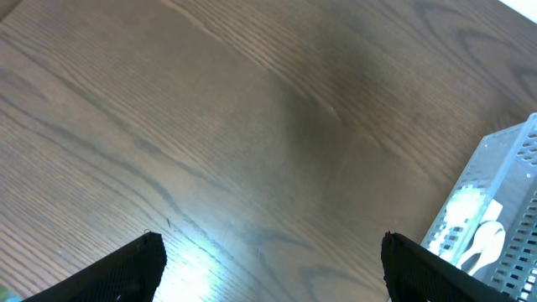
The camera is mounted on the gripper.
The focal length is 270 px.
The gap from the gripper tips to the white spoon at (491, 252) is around 17.4 inches.
